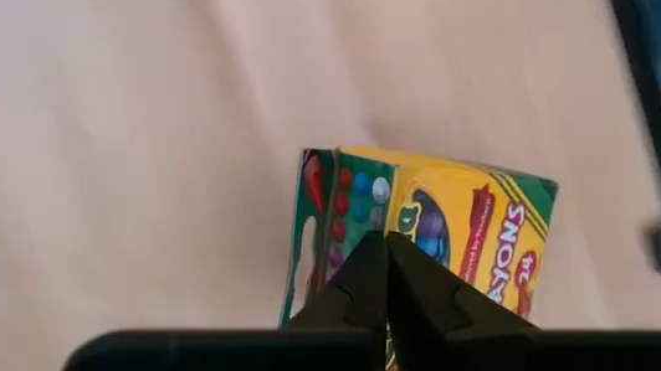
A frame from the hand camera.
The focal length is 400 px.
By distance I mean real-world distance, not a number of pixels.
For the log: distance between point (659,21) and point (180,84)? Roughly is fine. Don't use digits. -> Two hundred forty-five millimetres.
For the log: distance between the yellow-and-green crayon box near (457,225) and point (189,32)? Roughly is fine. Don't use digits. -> One hundred twenty-eight millimetres.
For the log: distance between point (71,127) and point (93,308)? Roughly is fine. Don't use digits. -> Seventy millimetres.
